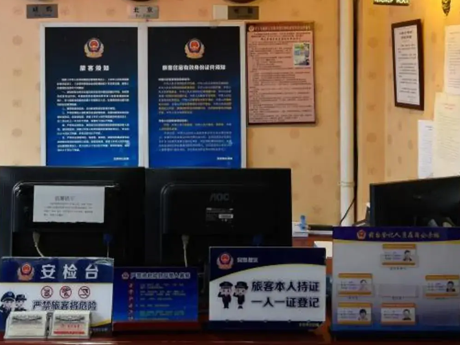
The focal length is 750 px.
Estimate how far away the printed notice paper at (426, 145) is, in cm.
377.1
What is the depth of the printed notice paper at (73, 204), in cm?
237.7
